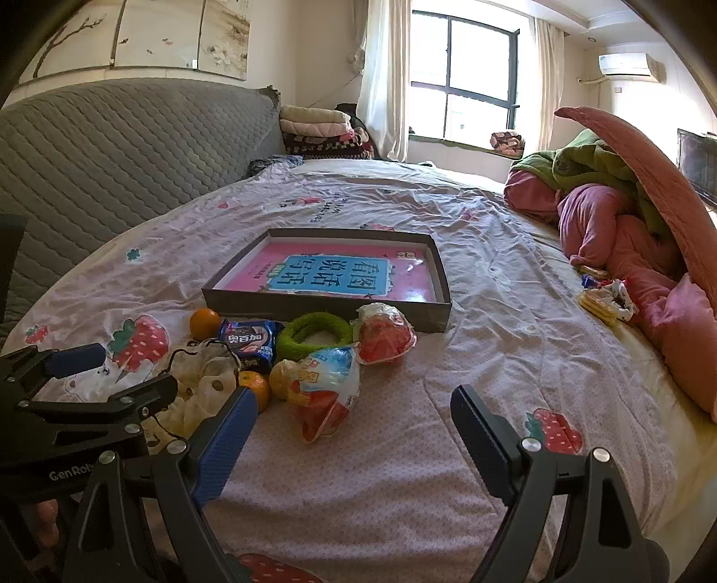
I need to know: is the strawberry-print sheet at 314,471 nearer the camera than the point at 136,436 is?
nope
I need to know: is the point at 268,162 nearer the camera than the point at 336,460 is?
nope
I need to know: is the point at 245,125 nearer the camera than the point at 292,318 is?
nope
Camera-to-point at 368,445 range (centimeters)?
roughly 18.9 cm
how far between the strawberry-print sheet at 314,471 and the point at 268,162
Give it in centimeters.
roughly 151.9 cm
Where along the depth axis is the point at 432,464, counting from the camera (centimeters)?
roughly 17.4 cm
